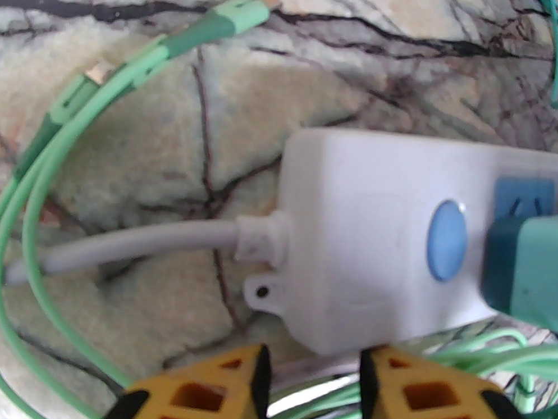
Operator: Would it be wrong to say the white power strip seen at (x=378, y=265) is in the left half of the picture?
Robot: yes
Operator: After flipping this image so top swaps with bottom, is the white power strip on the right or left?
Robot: right
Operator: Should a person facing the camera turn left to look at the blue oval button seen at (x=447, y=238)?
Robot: yes
